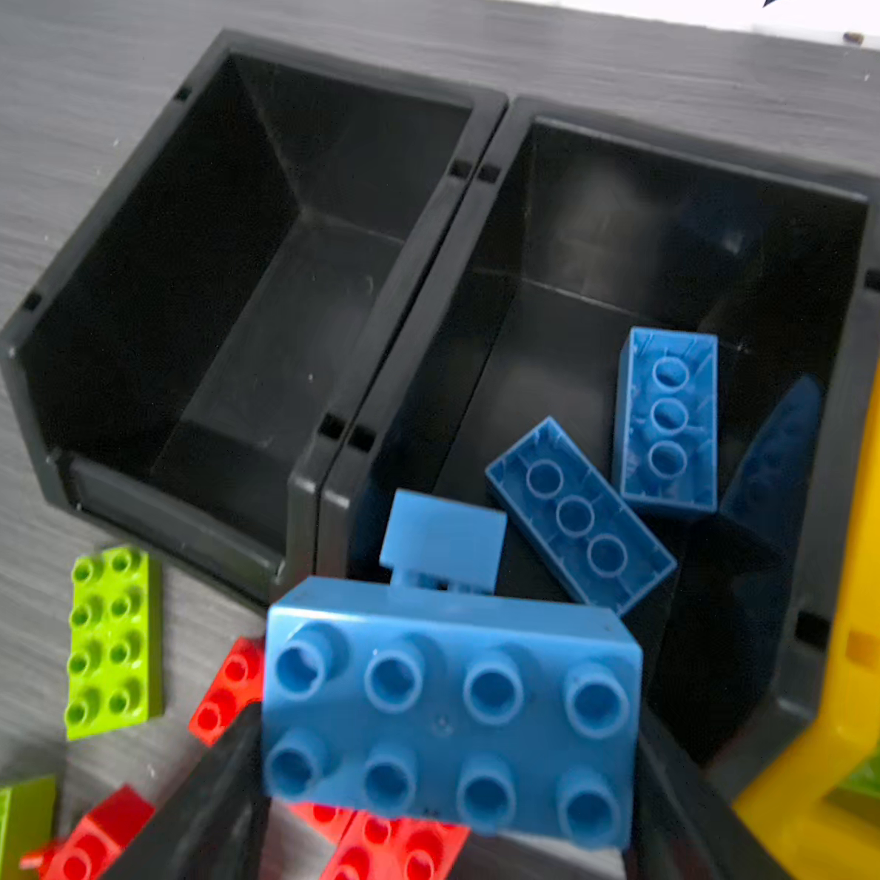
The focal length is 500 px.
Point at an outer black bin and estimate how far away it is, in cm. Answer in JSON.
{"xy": [194, 345], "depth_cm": 22.1}
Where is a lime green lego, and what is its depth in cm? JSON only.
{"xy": [115, 662], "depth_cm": 18.6}
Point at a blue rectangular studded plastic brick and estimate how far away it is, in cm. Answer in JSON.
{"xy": [608, 560], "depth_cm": 16.8}
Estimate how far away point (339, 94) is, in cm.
18.8
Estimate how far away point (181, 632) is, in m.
0.201
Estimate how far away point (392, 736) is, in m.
0.078
